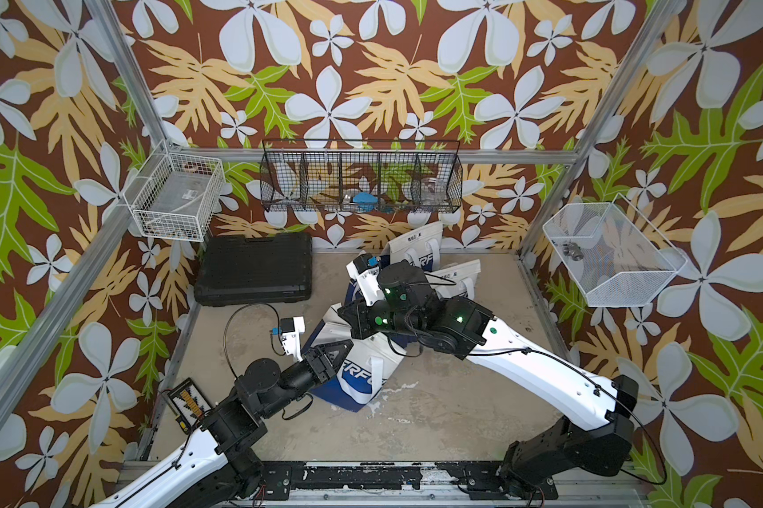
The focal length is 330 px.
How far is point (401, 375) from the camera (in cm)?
90.2
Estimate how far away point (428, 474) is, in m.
0.77
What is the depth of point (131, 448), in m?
0.83
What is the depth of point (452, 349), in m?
0.46
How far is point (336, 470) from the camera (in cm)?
77.9
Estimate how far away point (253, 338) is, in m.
0.99
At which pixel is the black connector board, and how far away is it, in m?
(189, 403), 0.853 m
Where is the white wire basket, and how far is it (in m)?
(180, 204), 0.848 m
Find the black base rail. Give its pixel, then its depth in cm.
(278, 480), 75.6 cm
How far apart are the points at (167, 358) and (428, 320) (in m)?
0.85
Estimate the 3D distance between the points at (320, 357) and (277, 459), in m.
0.37
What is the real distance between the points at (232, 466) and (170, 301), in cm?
56.4
